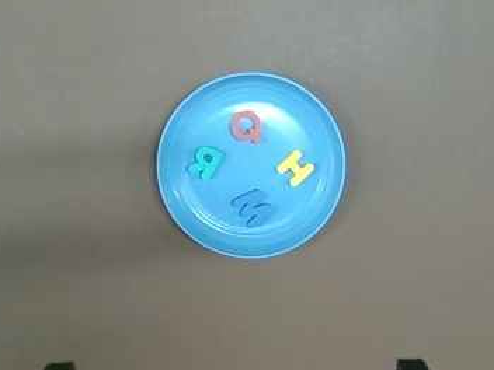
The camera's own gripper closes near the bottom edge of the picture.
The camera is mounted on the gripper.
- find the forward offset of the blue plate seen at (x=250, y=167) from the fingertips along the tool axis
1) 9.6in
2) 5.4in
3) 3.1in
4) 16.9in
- 4
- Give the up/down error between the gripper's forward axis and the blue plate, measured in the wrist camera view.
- Up by 0.5in
